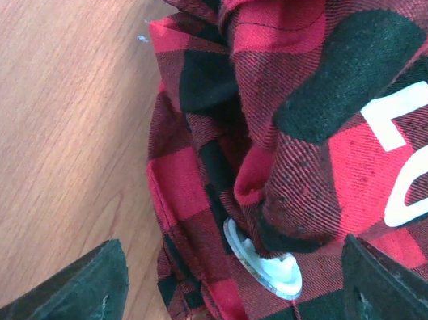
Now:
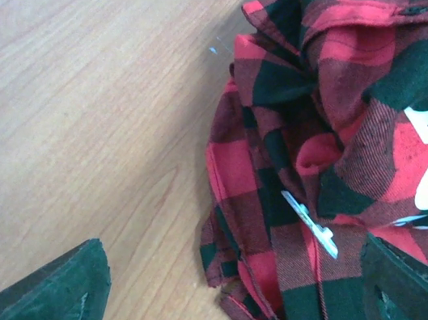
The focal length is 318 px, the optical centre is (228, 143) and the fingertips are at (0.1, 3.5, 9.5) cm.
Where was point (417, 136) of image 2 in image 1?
[375, 143]
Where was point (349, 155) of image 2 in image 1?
[270, 205]
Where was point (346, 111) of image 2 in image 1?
[262, 137]
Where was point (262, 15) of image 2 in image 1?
out of view
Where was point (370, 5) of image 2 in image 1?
out of view
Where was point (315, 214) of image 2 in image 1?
[263, 250]
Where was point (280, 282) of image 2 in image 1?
[248, 313]
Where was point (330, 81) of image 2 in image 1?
[246, 85]
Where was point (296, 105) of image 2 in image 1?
[230, 105]
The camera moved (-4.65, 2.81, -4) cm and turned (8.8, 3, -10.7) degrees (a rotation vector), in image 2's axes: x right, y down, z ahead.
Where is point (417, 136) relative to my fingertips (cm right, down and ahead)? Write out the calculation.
Match in image 1: (375, 143)
Lens distortion: small
Without the rotation = (375, 143) rotated by (-8.8, -3, 10.7) degrees = (351, 217)
Parallax in y = 217 - 136 = 81 px
Pixels from centre = 217 - 143 = 74 px
Depth = (focal length * move down - pixels from centre * move ahead) / parallax = (318 * 2.81 - 74 * (-4)) / 81 = (893.58 - (-296)) / 81 = 1189.58 / 81 = 14.7 cm
Right of the camera = (x - centre x) * depth / focal length = (417 - 228) * 14.7 / 318 = 8.7 cm
Down from the camera = (y - centre y) * depth / focal length = (136 - 143) * 14.7 / 318 = -0.3 cm
Offset = (right, down, depth) - fingertips = (8.7, -0.3, 14.7) - (0.1, 3.5, 9.5) = (8.6, -3.8, 5.2) cm
Would closing now pinch that exact spot? no
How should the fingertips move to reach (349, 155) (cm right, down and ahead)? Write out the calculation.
Match in image 1: (270, 205)
Lens distortion: small
Without the rotation = (270, 205) rotated by (-8.8, -3, 10.7) degrees = (237, 263)
Parallax in x = 237 - 349 = -112 px
Pixels from centre = 237 - 228 = 9 px
Depth = (focal length * move right - pixels from centre * move ahead) / parallax = (318 * (-4.65) - 9 * (-4)) / (-112) = (-1478.7 - (-36)) / (-112) = -1442.7 / (-112) = 12.9 cm
Right of the camera = (x - centre x) * depth / focal length = (349 - 228) * 12.9 / 318 = 4.9 cm
Down from the camera = (y - centre y) * depth / focal length = (155 - 143) * 12.9 / 318 = 0.5 cm
Offset = (right, down, depth) - fingertips = (4.9, 0.5, 12.9) - (0.1, 3.5, 9.5) = (4.8, -3.0, 3.4) cm
Would closing now pinch that exact spot? no
